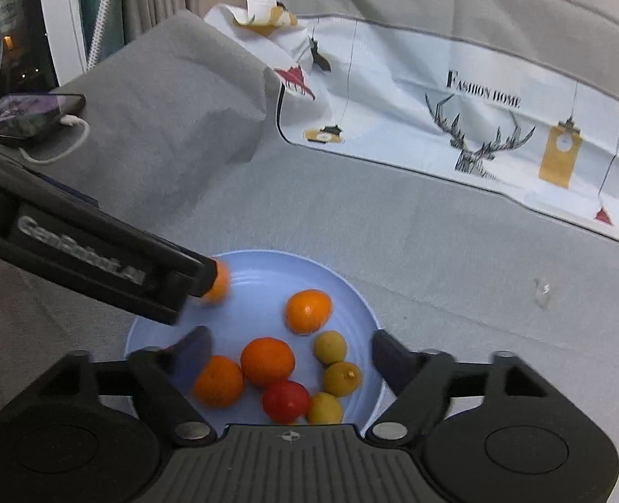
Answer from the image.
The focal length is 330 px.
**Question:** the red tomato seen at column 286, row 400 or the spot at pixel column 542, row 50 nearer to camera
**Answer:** The red tomato seen at column 286, row 400, I think.

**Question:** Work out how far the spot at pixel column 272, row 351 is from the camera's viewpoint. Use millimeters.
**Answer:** About 233 mm from the camera.

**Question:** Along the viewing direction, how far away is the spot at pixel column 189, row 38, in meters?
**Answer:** I'd say 0.326 m.

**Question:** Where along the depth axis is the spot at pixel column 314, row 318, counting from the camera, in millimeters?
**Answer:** The depth is 264 mm.

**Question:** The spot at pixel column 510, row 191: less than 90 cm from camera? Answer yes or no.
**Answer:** Yes

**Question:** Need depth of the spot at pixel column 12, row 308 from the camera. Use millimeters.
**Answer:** The depth is 188 mm.

